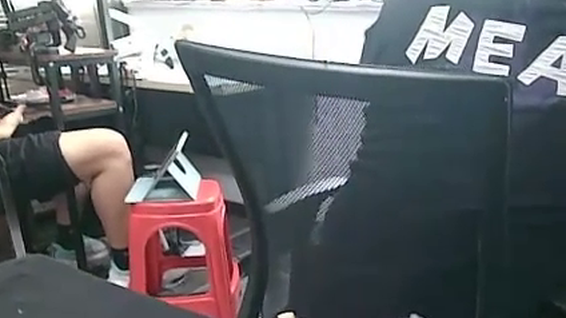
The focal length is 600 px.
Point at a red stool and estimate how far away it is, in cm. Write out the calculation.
Position in the image: (202, 217)
Endpoints: (130, 251), (231, 251)
Apparent span = 231 − 130 = 101 px
Real span ≈ 25.9 cm
Distance from the camera = focal length × real span / apparent span = 600 × 25.9 / 101 = 153.9 cm
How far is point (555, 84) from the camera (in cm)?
68.0
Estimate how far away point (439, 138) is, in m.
0.58
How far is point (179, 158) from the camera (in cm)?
169.5
